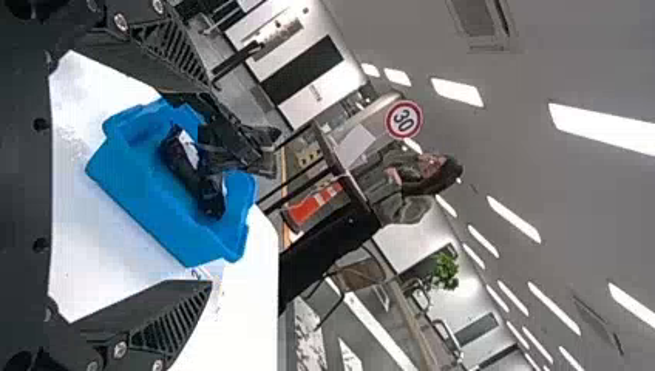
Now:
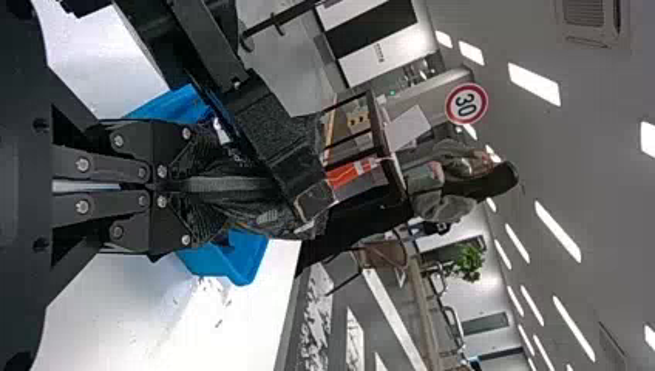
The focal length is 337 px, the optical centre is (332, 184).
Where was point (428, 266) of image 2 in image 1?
[409, 285]
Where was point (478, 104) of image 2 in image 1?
[414, 118]
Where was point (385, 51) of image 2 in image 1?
[320, 91]
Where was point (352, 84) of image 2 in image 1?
[296, 126]
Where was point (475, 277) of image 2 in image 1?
[454, 284]
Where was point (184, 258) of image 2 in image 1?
[176, 253]
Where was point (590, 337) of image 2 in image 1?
[572, 314]
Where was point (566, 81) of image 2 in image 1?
[482, 84]
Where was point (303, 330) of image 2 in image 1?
[299, 368]
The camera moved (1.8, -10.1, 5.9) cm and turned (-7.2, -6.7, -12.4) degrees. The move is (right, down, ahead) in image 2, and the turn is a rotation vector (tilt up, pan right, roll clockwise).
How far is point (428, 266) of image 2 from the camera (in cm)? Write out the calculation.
Match in image 1: (409, 285)
Lens distortion: small
Without the rotation = (409, 285) rotated by (7.2, 6.7, 12.4) degrees = (429, 261)
Shift in y = 261 − 266 = -5 px, too small to triangulate
Estimated depth ≈ 797.4 cm
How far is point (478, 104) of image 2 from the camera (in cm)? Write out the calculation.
Match in image 1: (414, 118)
Lens distortion: small
Without the rotation = (414, 118) rotated by (7.2, 6.7, 12.4) degrees = (478, 95)
Shift in y = 95 − 104 = -9 px, too small to triangulate
Estimated depth ≈ 353.5 cm
